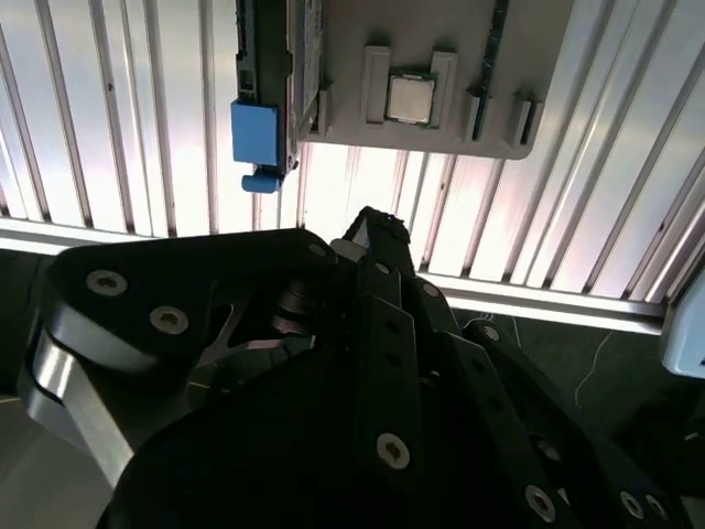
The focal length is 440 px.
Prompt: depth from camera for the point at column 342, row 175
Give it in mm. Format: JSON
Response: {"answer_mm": 373}

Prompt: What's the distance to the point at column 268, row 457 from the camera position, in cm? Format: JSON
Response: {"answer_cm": 6.2}

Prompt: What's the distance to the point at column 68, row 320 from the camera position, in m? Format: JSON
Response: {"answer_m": 0.067}

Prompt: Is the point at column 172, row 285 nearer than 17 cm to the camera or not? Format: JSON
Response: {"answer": true}

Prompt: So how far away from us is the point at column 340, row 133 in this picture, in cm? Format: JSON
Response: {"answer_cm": 34.5}

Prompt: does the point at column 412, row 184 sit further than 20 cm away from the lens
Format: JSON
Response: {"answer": true}

